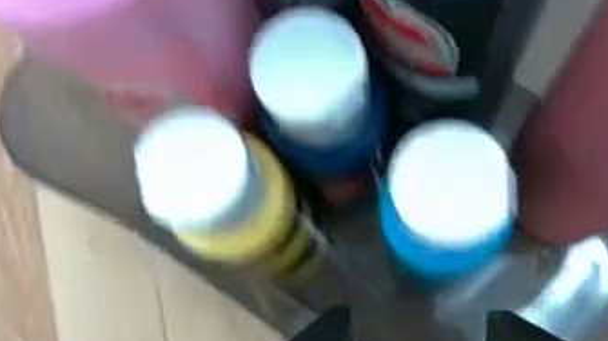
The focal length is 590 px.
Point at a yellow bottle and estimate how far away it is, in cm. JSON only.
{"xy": [218, 194], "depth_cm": 13.1}
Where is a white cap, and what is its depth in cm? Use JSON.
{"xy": [307, 53], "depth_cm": 13.7}
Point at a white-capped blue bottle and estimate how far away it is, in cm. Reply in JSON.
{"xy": [449, 191], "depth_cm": 13.0}
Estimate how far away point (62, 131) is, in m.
0.240
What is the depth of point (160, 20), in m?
0.111
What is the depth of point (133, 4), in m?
0.103
